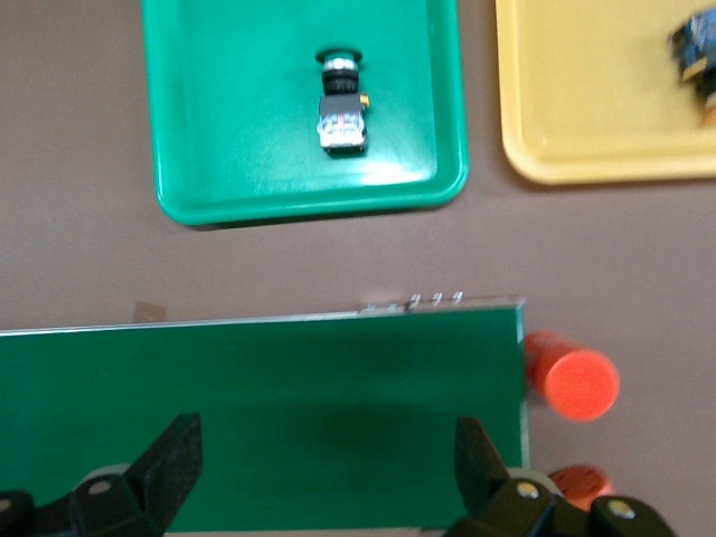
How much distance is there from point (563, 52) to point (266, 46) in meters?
0.246

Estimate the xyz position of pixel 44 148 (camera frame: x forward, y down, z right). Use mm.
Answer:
(384, -110, -284)

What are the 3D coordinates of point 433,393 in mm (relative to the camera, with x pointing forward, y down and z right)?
(293, 83, 49)

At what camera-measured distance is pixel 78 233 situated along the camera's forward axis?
38.3cm

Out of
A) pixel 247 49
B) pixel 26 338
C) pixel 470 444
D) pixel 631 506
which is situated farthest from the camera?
pixel 247 49

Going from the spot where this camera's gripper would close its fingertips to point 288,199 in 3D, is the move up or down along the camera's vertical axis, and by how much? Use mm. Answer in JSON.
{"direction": "up", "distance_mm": 118}

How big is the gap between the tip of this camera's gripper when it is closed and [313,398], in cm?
13.9

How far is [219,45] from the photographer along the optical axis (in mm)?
370

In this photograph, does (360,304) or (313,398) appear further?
(360,304)

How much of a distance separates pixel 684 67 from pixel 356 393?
35.4cm

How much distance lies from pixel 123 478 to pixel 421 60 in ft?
1.158

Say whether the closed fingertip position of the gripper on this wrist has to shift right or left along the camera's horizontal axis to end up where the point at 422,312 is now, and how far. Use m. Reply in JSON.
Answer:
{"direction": "right", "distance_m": 0.052}

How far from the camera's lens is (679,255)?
34.4 centimetres

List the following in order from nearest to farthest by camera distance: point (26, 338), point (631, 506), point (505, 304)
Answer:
point (631, 506)
point (505, 304)
point (26, 338)

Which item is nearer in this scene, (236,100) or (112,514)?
(112,514)

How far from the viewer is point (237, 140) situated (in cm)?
37.1

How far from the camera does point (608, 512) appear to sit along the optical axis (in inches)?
3.71

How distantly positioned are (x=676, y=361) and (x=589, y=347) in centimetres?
6.9

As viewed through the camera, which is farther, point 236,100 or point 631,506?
point 236,100

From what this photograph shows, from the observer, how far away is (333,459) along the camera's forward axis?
29.8 centimetres

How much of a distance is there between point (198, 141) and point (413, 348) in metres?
0.253

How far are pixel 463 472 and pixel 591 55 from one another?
0.354m

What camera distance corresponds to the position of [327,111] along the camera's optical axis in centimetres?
33.5

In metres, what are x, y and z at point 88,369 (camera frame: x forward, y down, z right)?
(0.310, 0.072, -0.197)

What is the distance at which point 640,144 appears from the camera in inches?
13.63

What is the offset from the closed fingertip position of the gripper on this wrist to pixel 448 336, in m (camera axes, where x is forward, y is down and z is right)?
(0.128, -0.015, 0.069)

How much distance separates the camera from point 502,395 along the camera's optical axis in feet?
0.956
